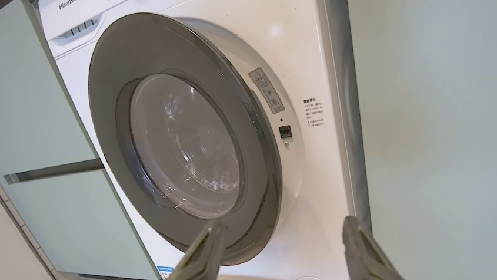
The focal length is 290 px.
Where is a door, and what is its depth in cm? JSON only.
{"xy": [112, 85], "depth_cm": 58.6}
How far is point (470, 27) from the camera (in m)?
0.384
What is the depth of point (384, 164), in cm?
50.6
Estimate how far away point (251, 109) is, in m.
0.436
